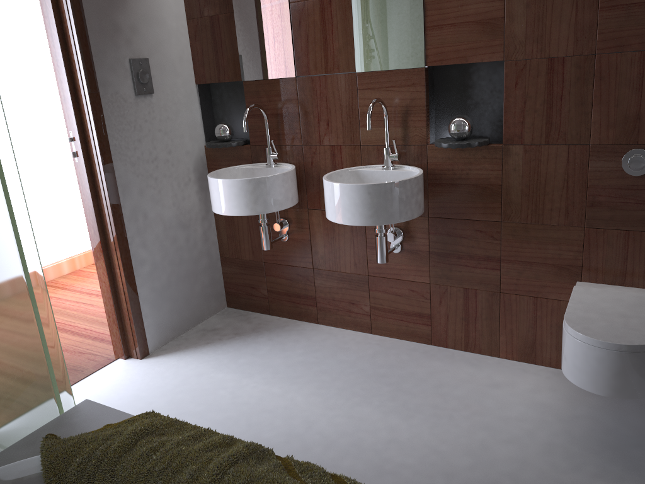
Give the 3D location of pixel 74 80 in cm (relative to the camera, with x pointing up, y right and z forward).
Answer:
(69, -106, 240)

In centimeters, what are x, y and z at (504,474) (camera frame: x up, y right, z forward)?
(-75, 59, 181)

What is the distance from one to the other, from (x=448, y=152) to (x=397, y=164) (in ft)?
0.79

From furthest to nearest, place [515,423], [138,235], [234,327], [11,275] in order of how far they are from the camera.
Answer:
[234,327] > [138,235] > [515,423] > [11,275]

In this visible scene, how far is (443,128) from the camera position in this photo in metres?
2.44

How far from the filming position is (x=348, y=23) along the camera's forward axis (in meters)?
2.40

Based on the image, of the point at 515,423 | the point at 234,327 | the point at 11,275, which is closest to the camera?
the point at 11,275

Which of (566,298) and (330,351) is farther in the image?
(330,351)

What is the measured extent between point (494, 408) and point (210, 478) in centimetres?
136

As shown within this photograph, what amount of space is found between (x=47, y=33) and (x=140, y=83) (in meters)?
0.42

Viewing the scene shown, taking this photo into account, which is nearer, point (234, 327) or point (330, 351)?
point (330, 351)

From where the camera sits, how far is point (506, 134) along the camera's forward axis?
7.23ft

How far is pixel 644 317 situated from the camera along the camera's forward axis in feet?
6.02

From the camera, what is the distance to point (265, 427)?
215cm

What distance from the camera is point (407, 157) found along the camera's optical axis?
2442 mm

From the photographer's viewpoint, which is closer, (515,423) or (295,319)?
(515,423)

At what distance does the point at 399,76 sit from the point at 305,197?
2.49 feet

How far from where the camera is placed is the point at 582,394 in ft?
7.20

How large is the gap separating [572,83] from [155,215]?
1.94 m

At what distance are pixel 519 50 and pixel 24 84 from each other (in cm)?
322

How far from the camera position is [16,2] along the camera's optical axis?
3655mm

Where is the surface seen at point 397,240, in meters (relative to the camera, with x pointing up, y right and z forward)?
(0.01, 0.35, 2.58)

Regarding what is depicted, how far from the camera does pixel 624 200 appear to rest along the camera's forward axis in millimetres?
2058
